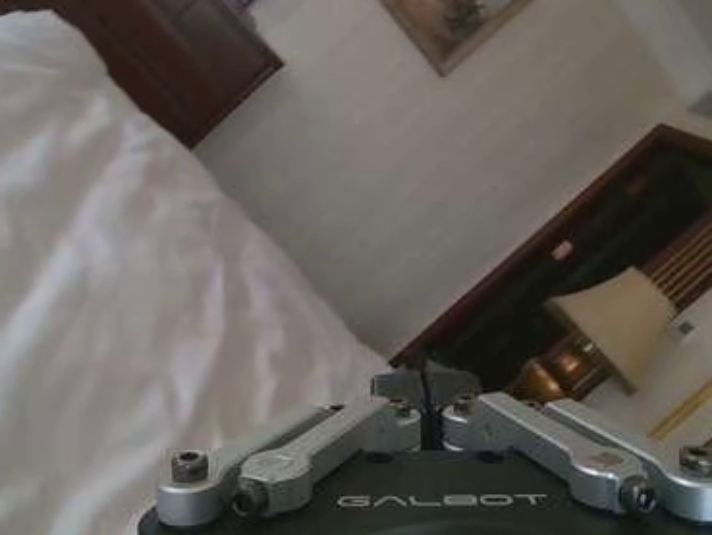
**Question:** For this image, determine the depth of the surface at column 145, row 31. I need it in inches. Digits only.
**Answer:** 110.0

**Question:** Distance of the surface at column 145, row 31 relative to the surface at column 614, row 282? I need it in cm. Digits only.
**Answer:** 193.8

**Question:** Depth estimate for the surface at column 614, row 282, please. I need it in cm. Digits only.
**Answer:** 266.8

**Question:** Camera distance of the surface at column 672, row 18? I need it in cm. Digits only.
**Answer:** 360.3

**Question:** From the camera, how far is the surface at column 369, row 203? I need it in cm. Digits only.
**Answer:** 369.7

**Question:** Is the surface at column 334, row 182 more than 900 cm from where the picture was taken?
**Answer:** no

